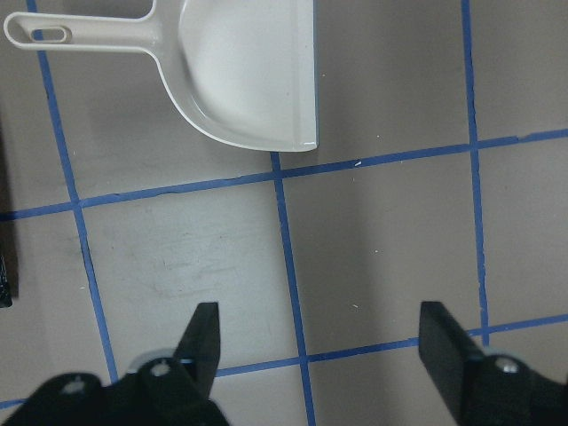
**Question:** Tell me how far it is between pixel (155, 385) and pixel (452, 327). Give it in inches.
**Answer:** Straight line: 3.3 inches.

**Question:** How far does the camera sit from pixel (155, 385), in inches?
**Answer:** Roughly 3.7 inches from the viewpoint.

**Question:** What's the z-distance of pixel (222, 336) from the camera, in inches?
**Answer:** Around 20.0 inches.

